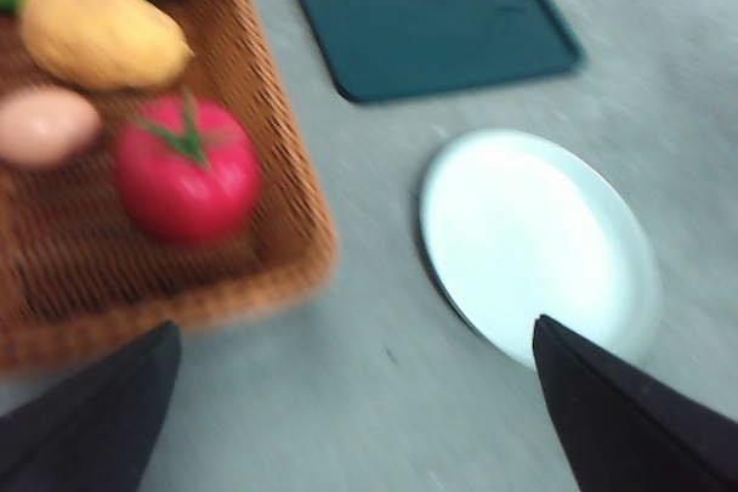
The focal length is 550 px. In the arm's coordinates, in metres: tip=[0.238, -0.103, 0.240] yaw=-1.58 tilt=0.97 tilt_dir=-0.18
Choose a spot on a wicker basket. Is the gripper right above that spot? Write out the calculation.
Wicker basket: at (64, 280)
Where the gripper would land: (265, 475)
Error right in the picture ≈ -0.123 m
Error up in the picture ≈ 0.093 m
Picture right, in the arm's axes = (cos(yaw), sin(yaw)) = (cos(-1.58), sin(-1.58)) = (-0.009, -1.000)
Picture up, in the arm's axes = (-sin(yaw), cos(yaw)) = (1.000, -0.009)
Move = error right × picture right + error up × picture up = -0.123 × (-0.009, -1.000) + 0.093 × (1.000, -0.009) = (0.094, 0.122) m
Target = tip + move = (0.238, -0.103) + (0.094, 0.122) = (0.332, 0.019) m
Distance to move = √(0.094² + 0.122²) = 0.154 m
Lined up (within 0.02 m)? 0.154 ≥ 0.02, so no
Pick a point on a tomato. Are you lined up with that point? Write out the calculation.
Tomato: at (186, 160)
Where the gripper would land: (265, 475)
Error right in the picture ≈ -0.062 m
Error up in the picture ≈ 0.132 m
Picture right, in the arm's axes = (cos(yaw), sin(yaw)) = (cos(-1.58), sin(-1.58)) = (-0.009, -1.000)
Picture up, in the arm's axes = (-sin(yaw), cos(yaw)) = (1.000, -0.009)
Move = error right × picture right + error up × picture up = -0.062 × (-0.009, -1.000) + 0.132 × (1.000, -0.009) = (0.133, 0.061) m
Target = tip + move = (0.238, -0.103) + (0.133, 0.061) = (0.371, -0.042) m
Distance to move = √(0.133² + 0.061²) = 0.146 m
Lined up (within 0.02 m)? 0.146 ≥ 0.02, so no
